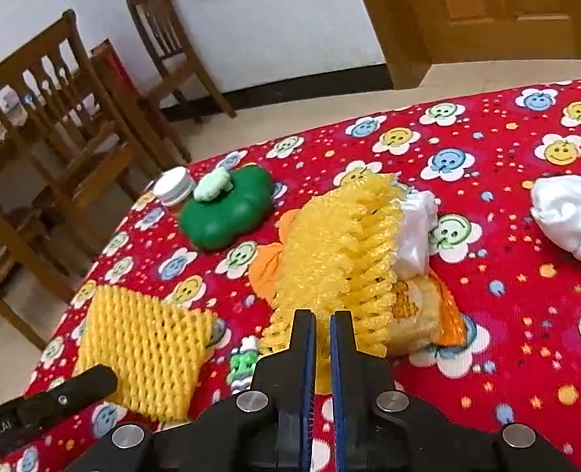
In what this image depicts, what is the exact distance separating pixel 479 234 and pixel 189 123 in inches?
95.78

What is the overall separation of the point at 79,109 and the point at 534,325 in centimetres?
139.7

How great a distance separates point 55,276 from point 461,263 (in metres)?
1.514

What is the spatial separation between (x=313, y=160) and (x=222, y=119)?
1981mm

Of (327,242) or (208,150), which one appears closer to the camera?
(327,242)

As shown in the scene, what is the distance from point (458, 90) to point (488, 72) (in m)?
0.172

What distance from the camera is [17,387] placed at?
1.367 meters

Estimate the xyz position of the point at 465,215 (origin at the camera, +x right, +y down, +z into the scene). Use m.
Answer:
(0.110, -0.012, 0.238)

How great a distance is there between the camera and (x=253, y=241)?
1.058 feet

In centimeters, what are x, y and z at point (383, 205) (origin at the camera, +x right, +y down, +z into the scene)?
(3.4, -1.1, 14.2)

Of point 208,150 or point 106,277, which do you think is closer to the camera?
point 106,277

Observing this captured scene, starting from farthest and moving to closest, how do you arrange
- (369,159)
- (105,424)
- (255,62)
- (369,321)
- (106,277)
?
1. (255,62)
2. (106,277)
3. (369,159)
4. (105,424)
5. (369,321)

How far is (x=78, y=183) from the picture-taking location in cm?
124.8

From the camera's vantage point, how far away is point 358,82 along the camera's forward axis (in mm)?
1685

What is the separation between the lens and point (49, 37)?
968 mm

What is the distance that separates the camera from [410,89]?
1.560 m

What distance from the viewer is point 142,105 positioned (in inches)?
69.75

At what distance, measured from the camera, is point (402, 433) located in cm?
6.9

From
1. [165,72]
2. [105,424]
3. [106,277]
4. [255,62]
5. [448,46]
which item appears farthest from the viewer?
[165,72]

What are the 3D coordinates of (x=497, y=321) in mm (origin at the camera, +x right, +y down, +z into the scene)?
(103, 45, 181)

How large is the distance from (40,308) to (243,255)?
184.0 centimetres

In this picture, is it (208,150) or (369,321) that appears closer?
(369,321)

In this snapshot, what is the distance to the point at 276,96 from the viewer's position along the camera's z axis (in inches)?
78.89
